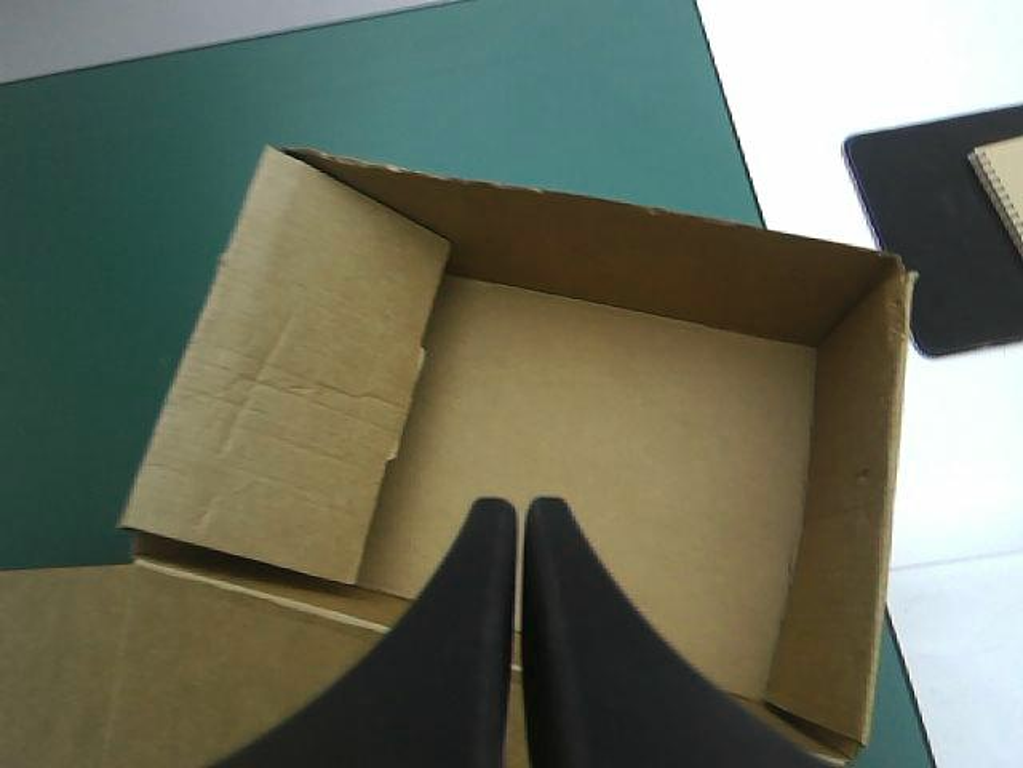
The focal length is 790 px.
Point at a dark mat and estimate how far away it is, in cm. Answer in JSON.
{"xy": [935, 223], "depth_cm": 46.8}
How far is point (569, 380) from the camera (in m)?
0.433
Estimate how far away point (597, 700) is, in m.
0.069
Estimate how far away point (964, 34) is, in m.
0.503
